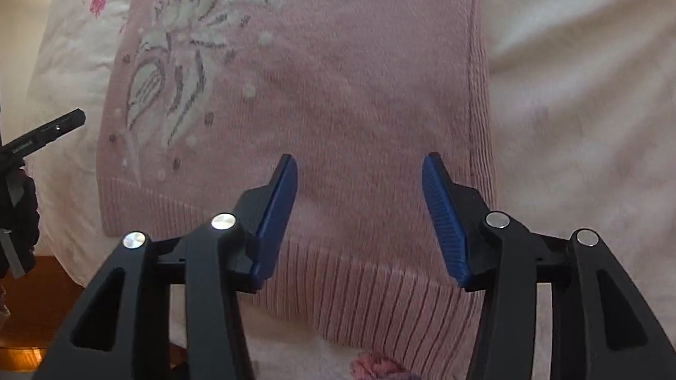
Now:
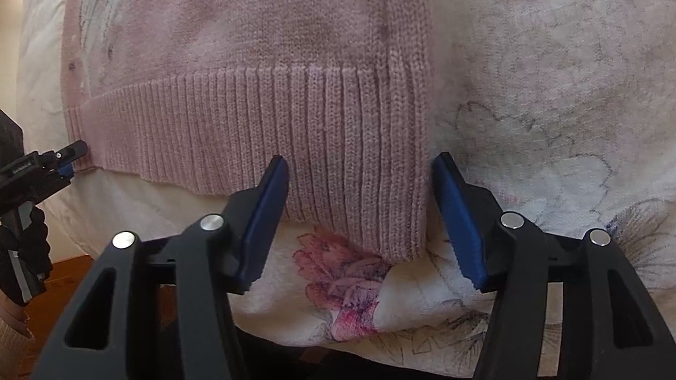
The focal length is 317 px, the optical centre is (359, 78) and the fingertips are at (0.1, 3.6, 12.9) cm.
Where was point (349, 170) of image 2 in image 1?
[417, 333]
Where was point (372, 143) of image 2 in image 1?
[437, 323]
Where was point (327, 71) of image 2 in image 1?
[418, 279]
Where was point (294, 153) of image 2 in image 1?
[380, 318]
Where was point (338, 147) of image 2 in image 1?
[413, 320]
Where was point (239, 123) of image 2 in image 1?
[336, 290]
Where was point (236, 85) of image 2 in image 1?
[340, 266]
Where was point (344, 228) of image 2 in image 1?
[401, 357]
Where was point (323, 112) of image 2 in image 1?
[409, 301]
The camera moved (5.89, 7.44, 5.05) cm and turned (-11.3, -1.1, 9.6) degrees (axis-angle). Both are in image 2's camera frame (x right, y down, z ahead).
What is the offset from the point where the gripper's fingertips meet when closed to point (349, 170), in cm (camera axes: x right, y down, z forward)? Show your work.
Match in image 1: (417, 333)
Lens distortion: too large to triangulate
Estimated depth ≈ 11.3 cm
Right of the camera = (x - centre x) × depth / focal length = (349 - 359) × 11.3 / 317 = -0.4 cm
Down from the camera = (y - centre y) × depth / focal length = (170 - 78) × 11.3 / 317 = 3.3 cm
From the fingertips = (right, down, depth) - fingertips = (-0.4, 3.3, 11.3) - (0.1, 3.6, 12.9) = (-0.5, -0.3, -1.6) cm
Between the fingers? yes
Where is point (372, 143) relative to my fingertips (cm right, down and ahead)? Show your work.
Match in image 1: (437, 323)
Lens distortion: too large to triangulate
Estimated depth ≈ 11.0 cm
Right of the camera = (x - centre x) × depth / focal length = (372 - 359) × 11.0 / 317 = 0.5 cm
Down from the camera = (y - centre y) × depth / focal length = (143 - 78) × 11.0 / 317 = 2.3 cm
From the fingertips = (right, down, depth) - fingertips = (0.5, 2.3, 11.0) - (0.1, 3.6, 12.9) = (0.4, -1.3, -1.9) cm
Between the fingers? maybe
